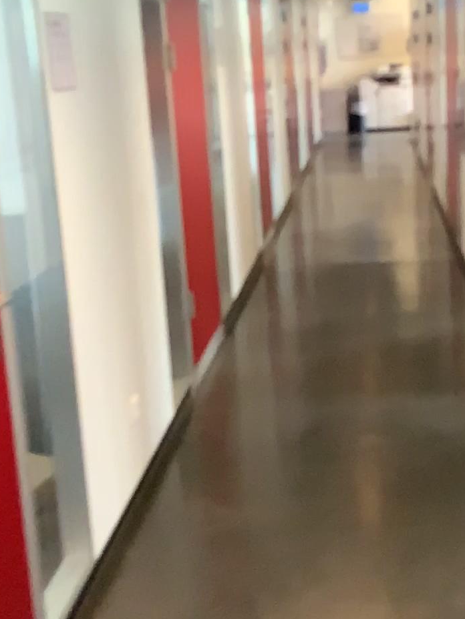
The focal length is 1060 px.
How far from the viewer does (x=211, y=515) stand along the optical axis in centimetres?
368

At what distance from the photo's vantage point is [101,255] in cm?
354

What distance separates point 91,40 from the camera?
3.44 m

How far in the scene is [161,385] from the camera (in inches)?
179

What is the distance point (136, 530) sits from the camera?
3.61 m

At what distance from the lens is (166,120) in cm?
470

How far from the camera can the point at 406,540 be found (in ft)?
11.1

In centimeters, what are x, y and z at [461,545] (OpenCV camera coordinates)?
(72, 75, 333)

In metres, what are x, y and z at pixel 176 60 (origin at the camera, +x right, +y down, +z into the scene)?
(-0.26, -1.15, 4.88)

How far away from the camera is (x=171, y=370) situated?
4.78 meters

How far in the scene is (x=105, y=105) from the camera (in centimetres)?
359
